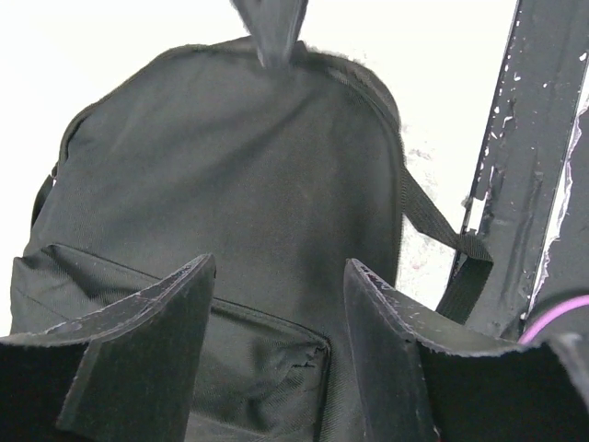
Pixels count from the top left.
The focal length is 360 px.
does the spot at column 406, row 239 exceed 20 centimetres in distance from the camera Yes.
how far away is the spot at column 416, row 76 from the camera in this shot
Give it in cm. 33.4
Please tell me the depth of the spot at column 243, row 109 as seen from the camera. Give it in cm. 26.3
